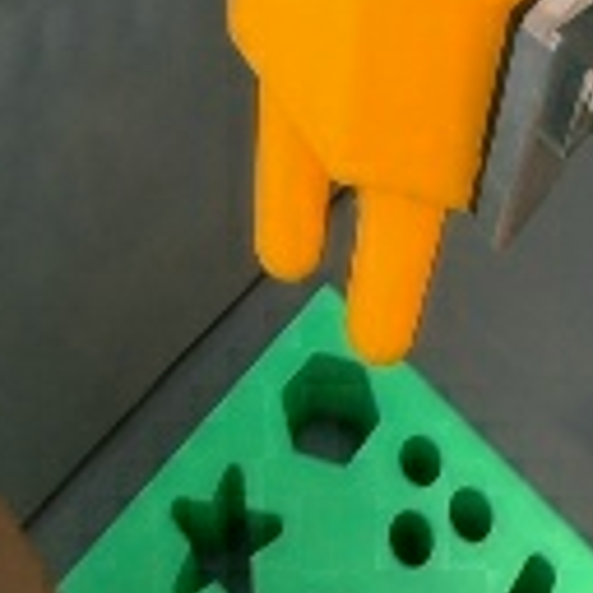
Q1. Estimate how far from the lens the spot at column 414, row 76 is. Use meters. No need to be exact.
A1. roughly 0.12 meters

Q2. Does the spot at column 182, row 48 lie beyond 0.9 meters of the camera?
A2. no

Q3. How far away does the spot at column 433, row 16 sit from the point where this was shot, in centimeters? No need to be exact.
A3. roughly 12 centimeters

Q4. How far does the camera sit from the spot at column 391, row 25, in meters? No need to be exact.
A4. roughly 0.12 meters

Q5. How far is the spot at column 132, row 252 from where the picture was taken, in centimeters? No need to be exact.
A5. roughly 44 centimeters

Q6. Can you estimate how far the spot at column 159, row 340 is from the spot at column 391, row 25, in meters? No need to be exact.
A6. roughly 0.35 meters

